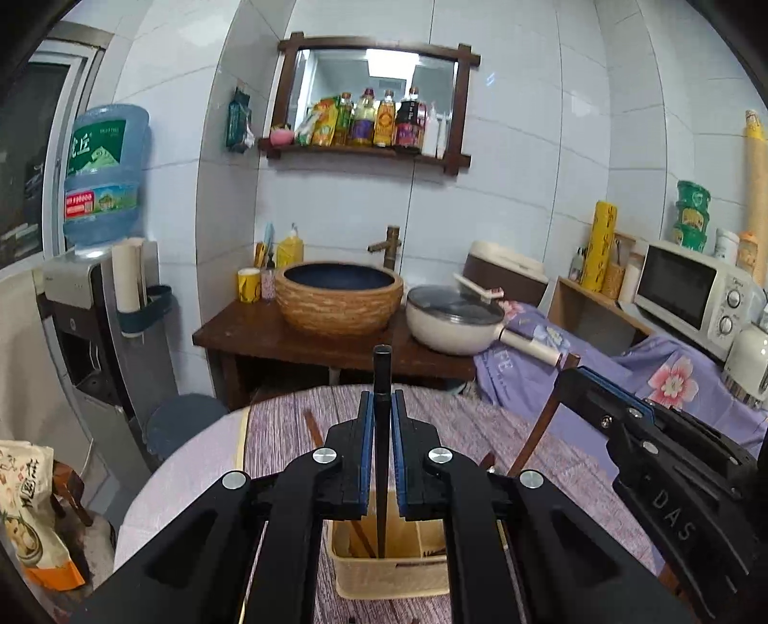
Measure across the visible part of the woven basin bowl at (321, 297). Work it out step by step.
Physical size ~ 34.3 cm
Edges: (276, 298), (401, 298)
Apparent size = 401 - 276 = 125 px
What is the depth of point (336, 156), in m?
0.952
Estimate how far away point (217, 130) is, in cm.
61.3
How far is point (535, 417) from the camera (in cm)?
66.4
